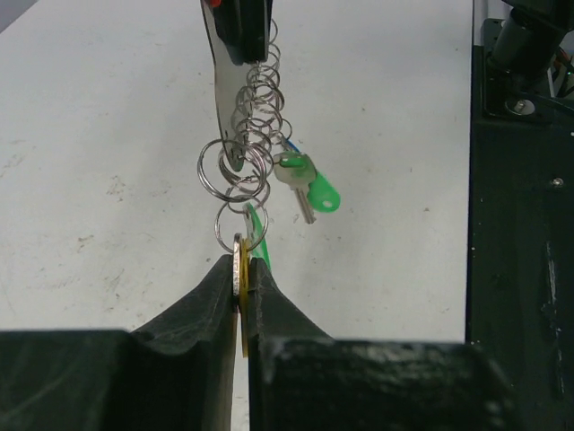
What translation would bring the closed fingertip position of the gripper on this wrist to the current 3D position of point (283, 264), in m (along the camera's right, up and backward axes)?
(0.013, -0.025, -0.203)

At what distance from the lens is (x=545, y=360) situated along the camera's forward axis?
30.2cm

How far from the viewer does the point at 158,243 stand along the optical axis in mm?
364

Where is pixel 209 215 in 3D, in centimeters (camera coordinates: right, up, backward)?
(-7.7, 0.0, -38.2)

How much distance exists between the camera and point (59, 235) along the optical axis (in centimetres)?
36.9

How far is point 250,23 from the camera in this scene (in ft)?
0.560

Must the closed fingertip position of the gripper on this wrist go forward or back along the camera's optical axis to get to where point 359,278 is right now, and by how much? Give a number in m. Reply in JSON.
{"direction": "forward", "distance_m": 0.194}

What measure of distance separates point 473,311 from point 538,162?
0.188 metres

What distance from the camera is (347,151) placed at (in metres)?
0.427

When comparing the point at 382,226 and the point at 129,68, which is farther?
the point at 129,68

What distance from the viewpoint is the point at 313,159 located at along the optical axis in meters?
0.422

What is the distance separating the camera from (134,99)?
0.486 meters

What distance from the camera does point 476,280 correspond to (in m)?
0.341

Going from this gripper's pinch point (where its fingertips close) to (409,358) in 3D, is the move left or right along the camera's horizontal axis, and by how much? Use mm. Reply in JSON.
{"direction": "right", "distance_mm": 27}

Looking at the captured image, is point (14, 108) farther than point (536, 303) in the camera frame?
Yes

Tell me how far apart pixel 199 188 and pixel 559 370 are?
1.121 feet

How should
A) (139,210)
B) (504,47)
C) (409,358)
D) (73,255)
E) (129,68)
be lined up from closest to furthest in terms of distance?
(409,358), (73,255), (139,210), (504,47), (129,68)

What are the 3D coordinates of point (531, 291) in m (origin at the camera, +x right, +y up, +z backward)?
(0.202, -0.063, -0.334)

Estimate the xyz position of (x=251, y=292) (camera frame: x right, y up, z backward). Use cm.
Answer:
(-1.0, -2.1, -10.7)

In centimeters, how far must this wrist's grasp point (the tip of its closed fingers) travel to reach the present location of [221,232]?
22.6

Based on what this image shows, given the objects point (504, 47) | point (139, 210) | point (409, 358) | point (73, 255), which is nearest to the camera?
point (409, 358)

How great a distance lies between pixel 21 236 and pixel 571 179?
550mm

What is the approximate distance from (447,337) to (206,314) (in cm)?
27.9

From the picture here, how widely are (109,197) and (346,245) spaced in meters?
0.248

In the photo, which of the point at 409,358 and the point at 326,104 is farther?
the point at 326,104

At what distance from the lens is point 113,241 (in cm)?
36.5

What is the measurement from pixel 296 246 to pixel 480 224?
0.563 ft
